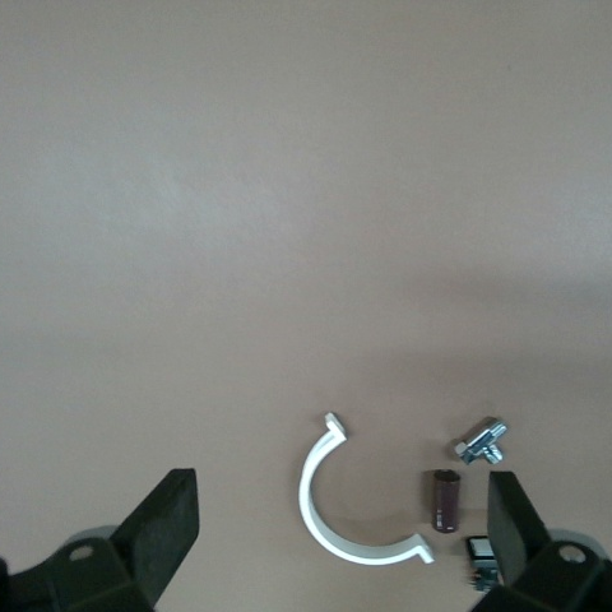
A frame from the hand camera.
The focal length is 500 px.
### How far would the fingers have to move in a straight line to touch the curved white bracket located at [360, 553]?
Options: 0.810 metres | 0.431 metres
0.431 metres

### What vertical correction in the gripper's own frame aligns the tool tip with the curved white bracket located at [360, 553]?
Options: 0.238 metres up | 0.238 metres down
0.238 metres down

